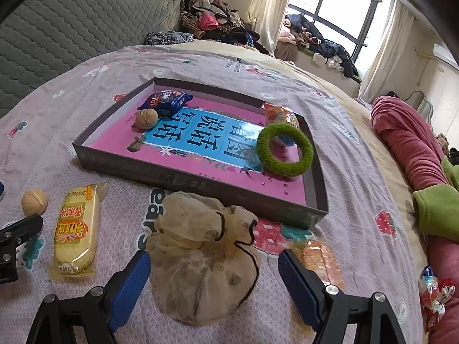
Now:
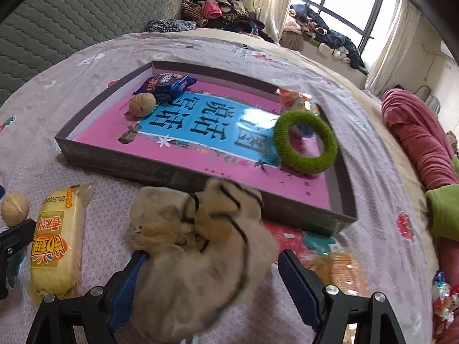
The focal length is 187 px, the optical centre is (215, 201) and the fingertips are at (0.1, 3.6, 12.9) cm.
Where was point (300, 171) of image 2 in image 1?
[279, 174]
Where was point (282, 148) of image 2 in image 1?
[263, 156]
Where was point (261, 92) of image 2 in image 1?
[249, 106]
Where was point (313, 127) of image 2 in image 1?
[292, 137]
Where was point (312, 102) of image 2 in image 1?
[293, 115]
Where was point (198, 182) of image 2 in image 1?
[194, 182]
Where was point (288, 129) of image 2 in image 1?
[269, 139]
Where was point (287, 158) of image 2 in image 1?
[268, 164]
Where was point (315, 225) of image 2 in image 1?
[292, 219]
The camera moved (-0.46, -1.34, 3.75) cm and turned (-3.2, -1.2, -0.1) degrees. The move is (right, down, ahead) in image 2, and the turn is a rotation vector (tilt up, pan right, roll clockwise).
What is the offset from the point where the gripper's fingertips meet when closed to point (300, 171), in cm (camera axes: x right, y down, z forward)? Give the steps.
Same point in image 1: (279, 174)
Lens distortion: too large to triangulate
Depth by eye ≈ 17.7 cm
Right of the camera ≈ 8.7 cm
Down from the camera ≈ -3.2 cm
Offset = (right, down, depth) - fingertips = (8.7, -3.2, 17.7) - (0.1, 3.6, 12.9) = (8.6, -6.8, 4.8) cm
Is that point where the fingertips would close? no
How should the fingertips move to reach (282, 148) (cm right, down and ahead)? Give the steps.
Same point in image 1: (263, 156)
Lens distortion: too large to triangulate
Depth by eye ≈ 17.3 cm
Right of the camera ≈ 6.6 cm
Down from the camera ≈ -5.3 cm
Offset = (right, down, depth) - fingertips = (6.6, -5.3, 17.3) - (0.1, 3.6, 12.9) = (6.5, -8.9, 4.4) cm
Is that point where the fingertips would close? no
